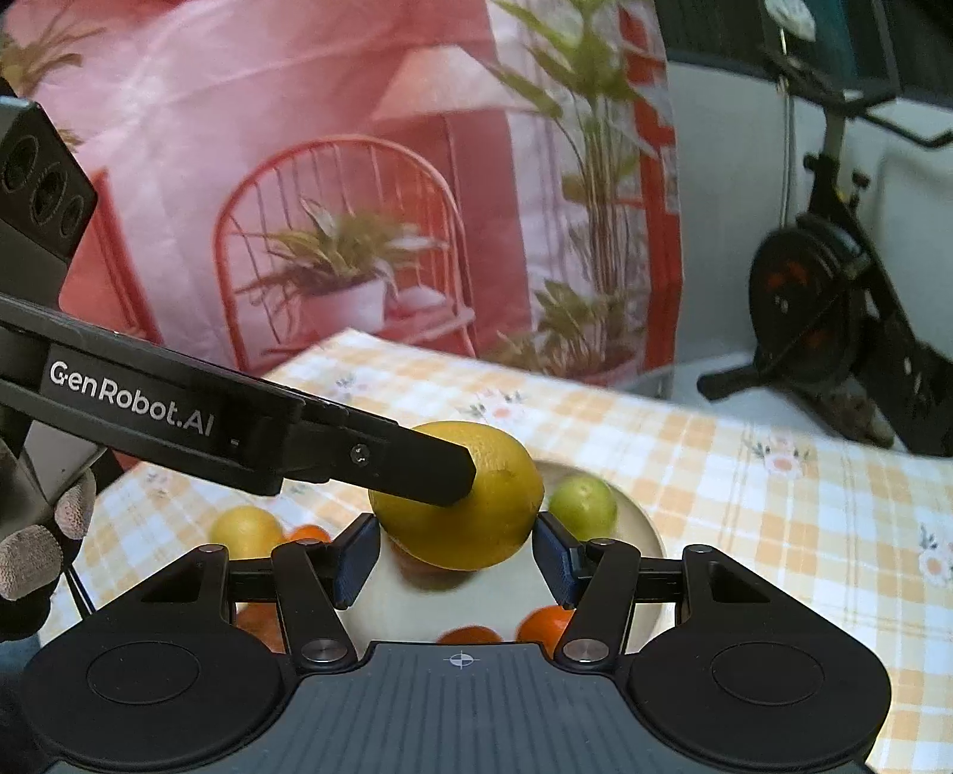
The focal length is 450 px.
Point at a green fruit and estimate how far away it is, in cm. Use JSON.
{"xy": [584, 503], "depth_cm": 25.6}
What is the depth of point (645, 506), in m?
0.300
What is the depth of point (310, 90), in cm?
51.0
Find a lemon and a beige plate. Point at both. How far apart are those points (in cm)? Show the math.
Lemon: pixel (481, 530), depth ~ 12.9 cm
Beige plate: pixel (408, 600), depth ~ 26.3 cm
Gap in the image plane ~ 9.1 cm
Depth gap = 26.3 - 12.9 = 13.4 cm
Distance = sqrt(gap in the image plane**2 + depth gap**2) = sqrt(9.1**2 + 13.4**2) = 16.2 cm
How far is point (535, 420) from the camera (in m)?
0.413
